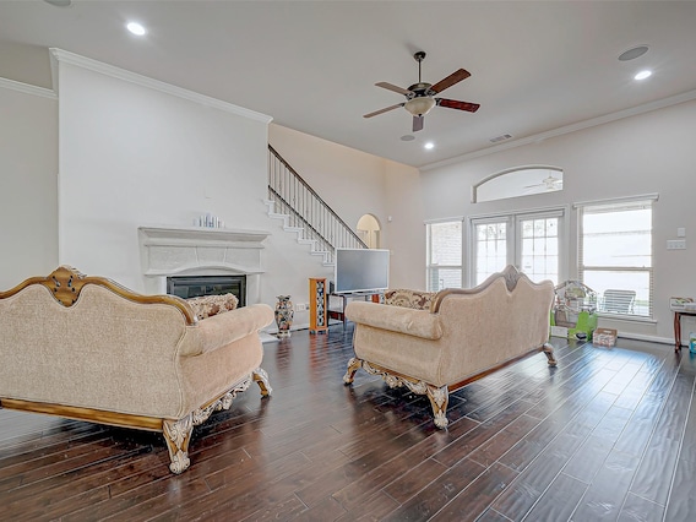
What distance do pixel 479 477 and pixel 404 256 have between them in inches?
256

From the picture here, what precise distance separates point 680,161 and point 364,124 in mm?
4409

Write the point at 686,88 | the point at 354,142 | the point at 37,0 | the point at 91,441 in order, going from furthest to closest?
1. the point at 354,142
2. the point at 686,88
3. the point at 37,0
4. the point at 91,441

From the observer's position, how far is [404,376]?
2.71 meters

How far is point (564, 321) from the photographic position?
5493mm

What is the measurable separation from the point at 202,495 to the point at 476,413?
197 cm

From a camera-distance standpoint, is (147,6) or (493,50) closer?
(147,6)

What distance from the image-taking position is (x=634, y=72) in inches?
159

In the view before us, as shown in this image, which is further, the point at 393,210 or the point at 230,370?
the point at 393,210

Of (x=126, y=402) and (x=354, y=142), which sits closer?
(x=126, y=402)

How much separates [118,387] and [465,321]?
2.35 metres

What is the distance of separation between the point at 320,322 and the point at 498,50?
4364 millimetres

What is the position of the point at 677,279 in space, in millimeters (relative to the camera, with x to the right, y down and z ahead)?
(4516, 261, 4692)

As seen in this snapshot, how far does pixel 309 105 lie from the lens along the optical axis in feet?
15.9

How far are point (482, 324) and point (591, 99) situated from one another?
13.3 feet

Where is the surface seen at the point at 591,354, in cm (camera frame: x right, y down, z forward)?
(306, 118, 429)

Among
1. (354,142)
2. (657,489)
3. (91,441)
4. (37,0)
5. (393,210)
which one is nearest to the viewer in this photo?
(657,489)

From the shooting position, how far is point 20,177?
418 cm

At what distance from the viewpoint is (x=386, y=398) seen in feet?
9.44

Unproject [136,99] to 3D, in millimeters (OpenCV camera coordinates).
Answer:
(-2671, -2033, 4201)

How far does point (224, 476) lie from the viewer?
1.82m

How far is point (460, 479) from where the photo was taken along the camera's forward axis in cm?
181

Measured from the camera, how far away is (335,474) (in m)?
1.84
